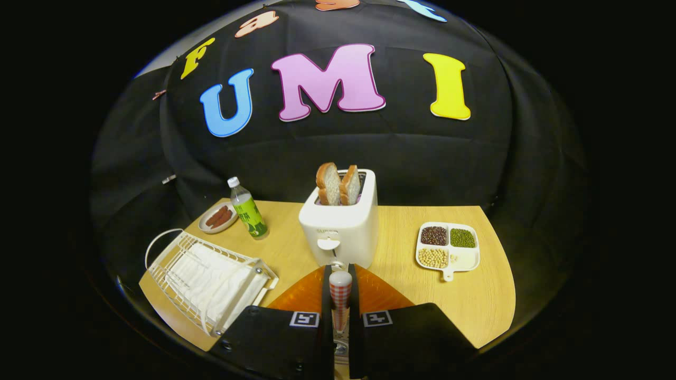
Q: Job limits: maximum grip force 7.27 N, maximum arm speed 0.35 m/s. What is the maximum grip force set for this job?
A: 7.27 N
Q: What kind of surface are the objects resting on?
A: They are resting on a light wood-coloured tabletop.
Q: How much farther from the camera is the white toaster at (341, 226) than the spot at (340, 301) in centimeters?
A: 15.9 centimetres
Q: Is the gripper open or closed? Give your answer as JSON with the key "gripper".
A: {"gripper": "closed"}
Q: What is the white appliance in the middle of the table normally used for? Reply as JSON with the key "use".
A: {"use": "toasting bread"}
